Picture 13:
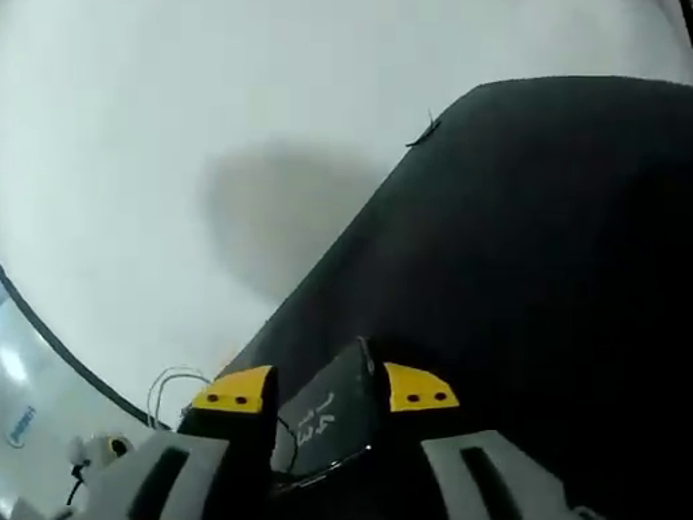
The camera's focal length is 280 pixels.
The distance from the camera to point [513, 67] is 267mm.
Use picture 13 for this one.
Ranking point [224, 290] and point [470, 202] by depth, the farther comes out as point [224, 290].
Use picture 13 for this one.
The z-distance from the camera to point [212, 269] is 442mm.
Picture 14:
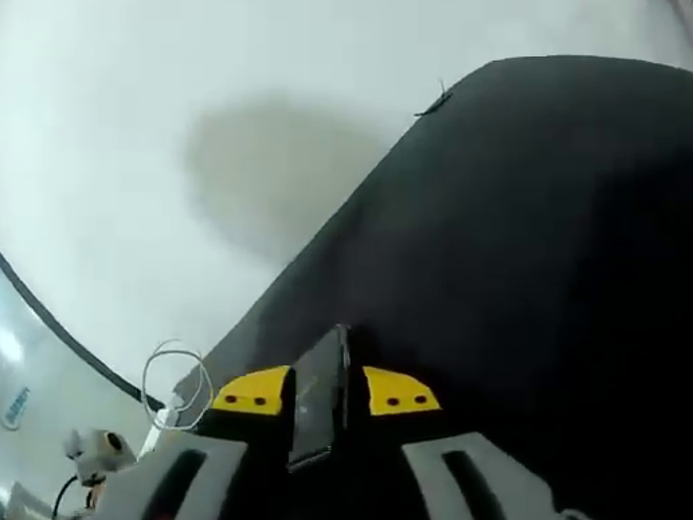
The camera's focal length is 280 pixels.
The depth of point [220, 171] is 363mm.
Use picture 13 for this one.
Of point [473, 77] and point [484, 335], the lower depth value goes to point [484, 335].
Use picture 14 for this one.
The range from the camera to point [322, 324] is 217mm.
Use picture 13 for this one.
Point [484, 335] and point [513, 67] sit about 372mm from each other.
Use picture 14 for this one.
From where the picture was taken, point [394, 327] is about 144mm away.
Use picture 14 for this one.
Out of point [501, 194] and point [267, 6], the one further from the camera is point [267, 6].
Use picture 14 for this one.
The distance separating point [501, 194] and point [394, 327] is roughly 88mm.
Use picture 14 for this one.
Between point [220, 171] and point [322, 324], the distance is 279mm.
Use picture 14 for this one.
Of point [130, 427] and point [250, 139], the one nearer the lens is point [250, 139].
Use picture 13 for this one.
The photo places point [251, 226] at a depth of 400mm.
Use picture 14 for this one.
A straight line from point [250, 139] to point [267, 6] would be 186mm long.
